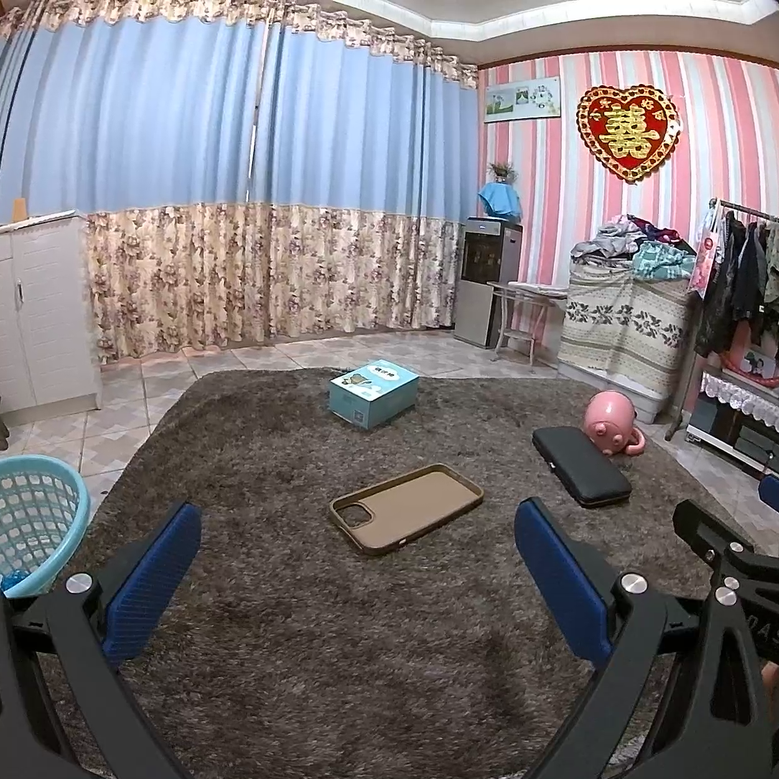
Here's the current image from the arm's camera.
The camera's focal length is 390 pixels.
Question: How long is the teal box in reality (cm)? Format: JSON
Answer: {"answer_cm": 12.5}

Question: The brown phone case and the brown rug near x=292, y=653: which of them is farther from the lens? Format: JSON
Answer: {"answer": "brown phone case"}

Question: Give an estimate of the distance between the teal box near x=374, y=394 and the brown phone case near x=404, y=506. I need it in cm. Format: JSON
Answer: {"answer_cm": 16.5}

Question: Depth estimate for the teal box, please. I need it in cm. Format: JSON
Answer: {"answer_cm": 47.9}

